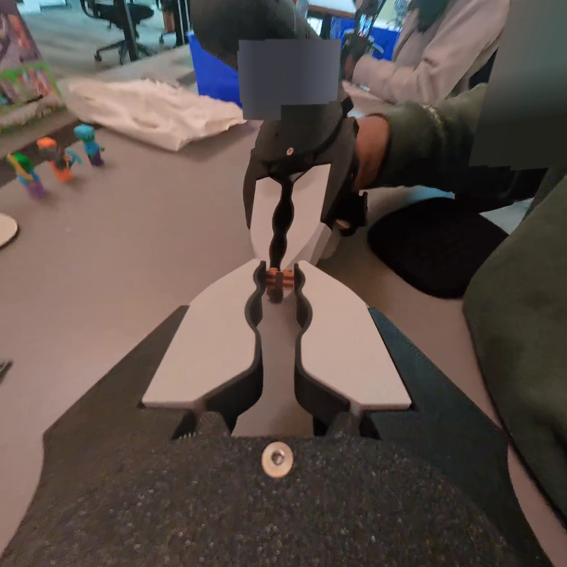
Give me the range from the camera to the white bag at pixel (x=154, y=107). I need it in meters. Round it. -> 0.39 meters
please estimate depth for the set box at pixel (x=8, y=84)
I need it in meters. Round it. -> 0.35 meters
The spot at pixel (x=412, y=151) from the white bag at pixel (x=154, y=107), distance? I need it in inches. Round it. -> 15 inches
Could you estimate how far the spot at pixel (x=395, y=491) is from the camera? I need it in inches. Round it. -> 2 inches
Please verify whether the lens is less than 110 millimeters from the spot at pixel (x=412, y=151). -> No
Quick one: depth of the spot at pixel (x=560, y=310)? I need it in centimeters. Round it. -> 18 centimeters
